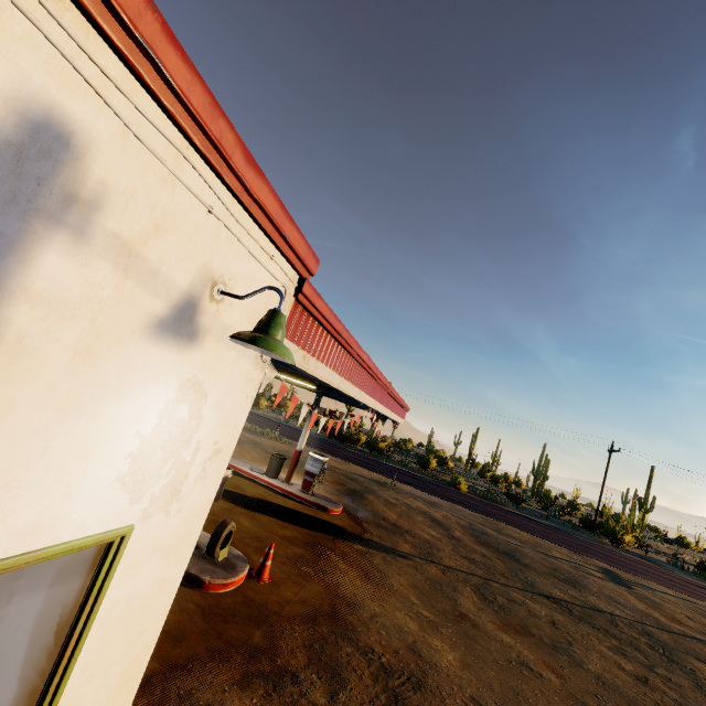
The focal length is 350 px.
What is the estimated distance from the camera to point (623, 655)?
9.32m

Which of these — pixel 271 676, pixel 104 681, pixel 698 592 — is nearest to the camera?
pixel 104 681

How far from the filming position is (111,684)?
2.63 m

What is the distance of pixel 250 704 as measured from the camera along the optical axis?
432 cm

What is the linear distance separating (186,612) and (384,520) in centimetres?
1026

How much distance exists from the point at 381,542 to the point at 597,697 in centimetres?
625

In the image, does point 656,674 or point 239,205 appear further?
point 656,674

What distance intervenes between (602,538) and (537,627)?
2808 centimetres

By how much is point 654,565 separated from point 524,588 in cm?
2325

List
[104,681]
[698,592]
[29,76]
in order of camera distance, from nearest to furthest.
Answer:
[29,76], [104,681], [698,592]

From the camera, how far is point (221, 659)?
4.91 meters

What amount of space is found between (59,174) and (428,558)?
13360 millimetres

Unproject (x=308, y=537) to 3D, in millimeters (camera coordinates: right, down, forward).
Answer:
(-1277, 5283, 10094)

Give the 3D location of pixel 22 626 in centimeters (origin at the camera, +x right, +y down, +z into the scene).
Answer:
(-178, 147, 190)

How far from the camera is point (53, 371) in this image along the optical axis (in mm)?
1627

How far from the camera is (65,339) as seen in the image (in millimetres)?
1637

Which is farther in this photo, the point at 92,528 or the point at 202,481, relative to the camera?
the point at 202,481

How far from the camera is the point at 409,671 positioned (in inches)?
234

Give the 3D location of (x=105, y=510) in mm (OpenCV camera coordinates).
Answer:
(-1489, 945, 2123)

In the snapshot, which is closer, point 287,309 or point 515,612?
point 287,309

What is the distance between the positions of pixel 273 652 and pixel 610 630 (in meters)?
11.2

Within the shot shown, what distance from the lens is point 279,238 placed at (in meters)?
2.89

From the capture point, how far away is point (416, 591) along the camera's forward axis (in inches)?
360
